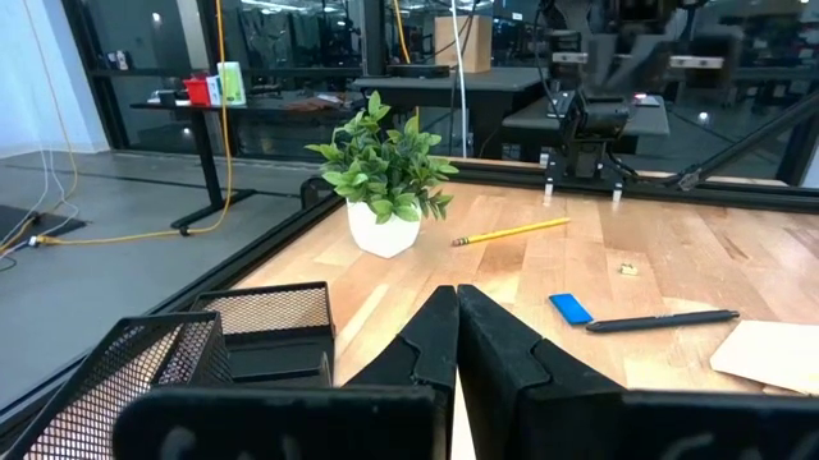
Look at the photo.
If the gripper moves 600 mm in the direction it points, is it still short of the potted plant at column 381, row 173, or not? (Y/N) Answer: N
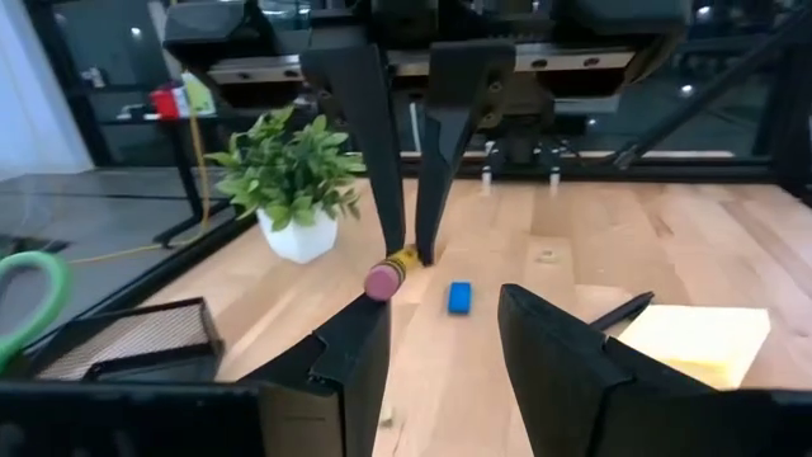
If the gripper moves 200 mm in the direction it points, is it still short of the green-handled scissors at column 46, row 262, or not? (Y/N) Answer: N
